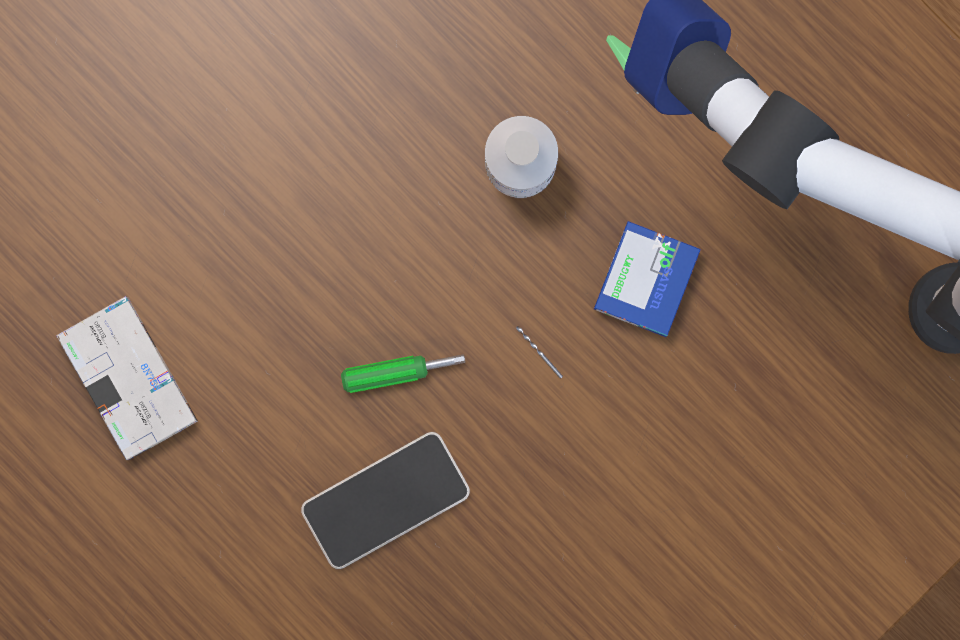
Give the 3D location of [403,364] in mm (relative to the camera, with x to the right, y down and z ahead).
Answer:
(-70, 41, 3143)

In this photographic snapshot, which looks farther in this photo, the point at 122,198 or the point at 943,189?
the point at 122,198

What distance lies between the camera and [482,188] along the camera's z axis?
3.170m

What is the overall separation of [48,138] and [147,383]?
0.810 feet

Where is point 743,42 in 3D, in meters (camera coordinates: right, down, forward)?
(0.243, -0.256, 3.175)

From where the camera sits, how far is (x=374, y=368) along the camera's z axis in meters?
3.143

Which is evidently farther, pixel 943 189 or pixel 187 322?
pixel 187 322

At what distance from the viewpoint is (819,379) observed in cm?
316.2

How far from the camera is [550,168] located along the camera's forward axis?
120.64 inches

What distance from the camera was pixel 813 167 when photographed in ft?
8.611

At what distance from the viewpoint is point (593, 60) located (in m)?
3.175

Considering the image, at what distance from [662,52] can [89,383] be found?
69.8cm

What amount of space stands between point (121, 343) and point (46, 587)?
23.5 centimetres

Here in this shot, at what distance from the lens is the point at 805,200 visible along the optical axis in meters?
3.169

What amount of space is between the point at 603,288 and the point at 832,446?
25.7cm

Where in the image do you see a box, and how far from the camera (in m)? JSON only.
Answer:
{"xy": [647, 279], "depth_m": 3.140}

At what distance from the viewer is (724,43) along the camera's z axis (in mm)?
2747
